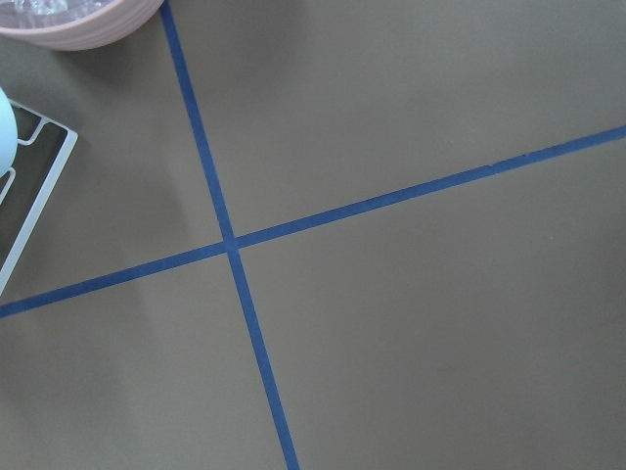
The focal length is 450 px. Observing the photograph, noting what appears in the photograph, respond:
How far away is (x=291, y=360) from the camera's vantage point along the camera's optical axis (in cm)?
38.3

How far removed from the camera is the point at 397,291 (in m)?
0.387

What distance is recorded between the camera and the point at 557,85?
1.302ft

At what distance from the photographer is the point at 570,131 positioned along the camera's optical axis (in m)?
0.396

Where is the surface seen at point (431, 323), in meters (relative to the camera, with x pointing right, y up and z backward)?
(0.101, -0.073, -0.388)

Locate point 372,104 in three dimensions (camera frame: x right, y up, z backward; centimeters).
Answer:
(5.0, 11.5, -39.1)

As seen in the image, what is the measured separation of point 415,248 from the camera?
389 mm

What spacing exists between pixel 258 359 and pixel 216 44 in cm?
27.0

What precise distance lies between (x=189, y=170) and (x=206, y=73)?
0.084 m

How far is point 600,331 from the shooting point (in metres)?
0.392

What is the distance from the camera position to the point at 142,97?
1.263ft

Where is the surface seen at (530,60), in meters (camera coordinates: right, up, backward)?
(0.190, 0.155, -0.397)

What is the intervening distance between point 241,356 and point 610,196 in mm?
348

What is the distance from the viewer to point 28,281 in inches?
14.86

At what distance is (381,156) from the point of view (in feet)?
1.281

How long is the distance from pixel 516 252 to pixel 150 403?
0.336m

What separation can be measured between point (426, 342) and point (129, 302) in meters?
0.252

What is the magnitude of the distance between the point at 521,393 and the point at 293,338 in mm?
200
